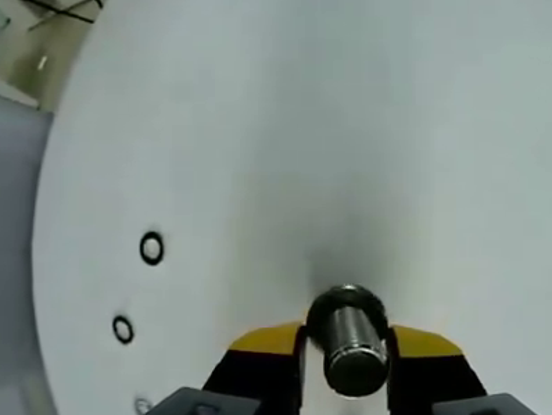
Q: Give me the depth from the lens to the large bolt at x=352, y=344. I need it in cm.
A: Somewhere near 7.5cm.
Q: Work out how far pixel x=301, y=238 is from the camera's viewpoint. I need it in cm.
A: It's roughly 14.4cm from the lens.
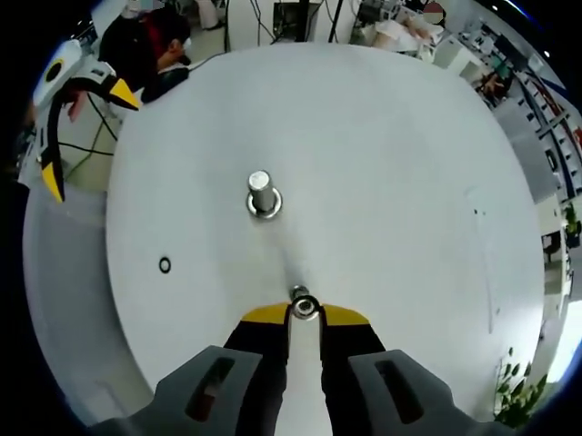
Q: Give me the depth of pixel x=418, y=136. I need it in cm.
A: Somewhere near 25.3cm.
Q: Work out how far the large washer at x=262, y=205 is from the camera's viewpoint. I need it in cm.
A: It's roughly 17.1cm from the lens.
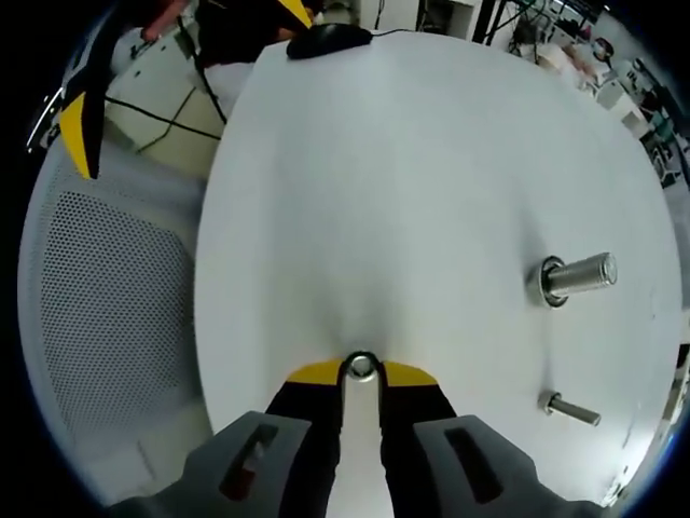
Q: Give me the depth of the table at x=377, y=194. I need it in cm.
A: Somewhere near 14.2cm.
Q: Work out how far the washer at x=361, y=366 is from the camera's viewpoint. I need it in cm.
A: It's roughly 12.0cm from the lens.
